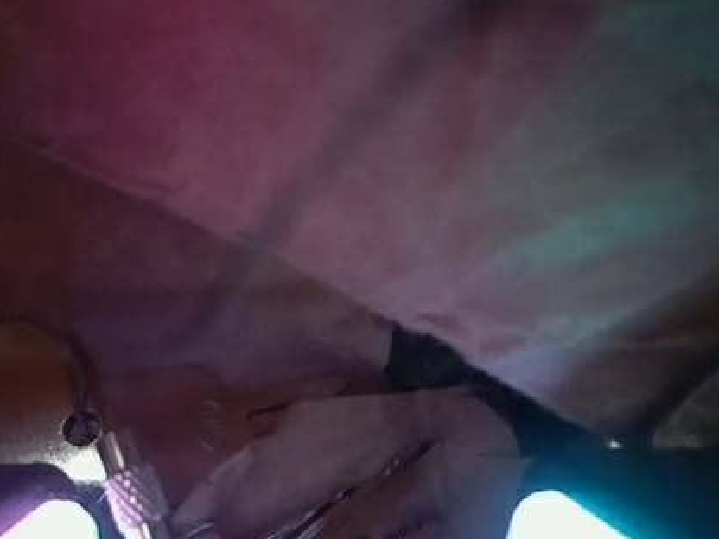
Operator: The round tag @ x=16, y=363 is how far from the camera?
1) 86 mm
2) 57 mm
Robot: 1
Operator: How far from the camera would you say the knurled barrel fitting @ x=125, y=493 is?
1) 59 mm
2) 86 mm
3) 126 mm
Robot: 2
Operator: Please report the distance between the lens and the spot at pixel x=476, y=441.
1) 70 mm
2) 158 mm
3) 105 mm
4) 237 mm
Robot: 3
